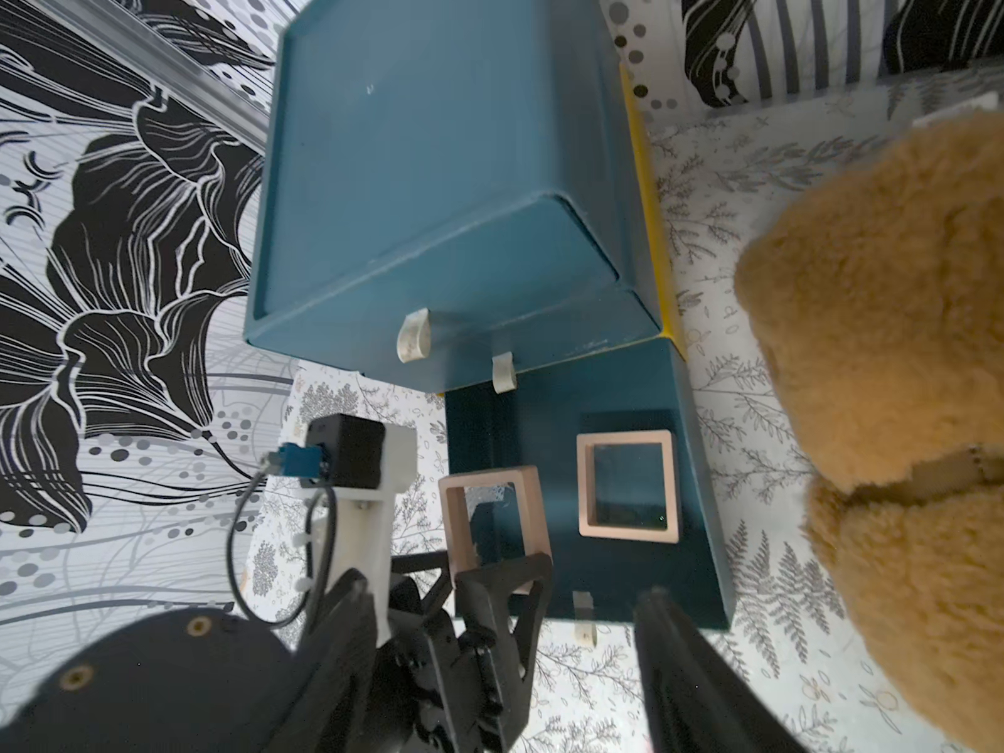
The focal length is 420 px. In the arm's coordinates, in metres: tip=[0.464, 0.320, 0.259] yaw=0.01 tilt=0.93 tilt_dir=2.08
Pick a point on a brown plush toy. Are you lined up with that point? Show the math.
Brown plush toy: at (922, 286)
Going straight down, the gripper lands at: (697, 557)
Offset right in the picture ≈ 0.110 m
Offset up in the picture ≈ 0.096 m
Picture right, in the arm's axes = (cos(yaw), sin(yaw)) = (cos(0.01), sin(0.01)) = (1.000, 0.010)
Picture up, in the arm's axes = (-sin(yaw), cos(yaw)) = (-0.010, 1.000)
Move = offset right × picture right + offset up × picture up = 0.110 × (1.000, 0.010) + 0.096 × (-0.010, 1.000) = (0.109, 0.097) m
Target = tip + move = (0.464, 0.320) + (0.109, 0.097) = (0.573, 0.417) m
Distance to move = √(0.109² + 0.097²) = 0.146 m
Lined up (within 0.02 m)? 0.146 ≥ 0.02, so no
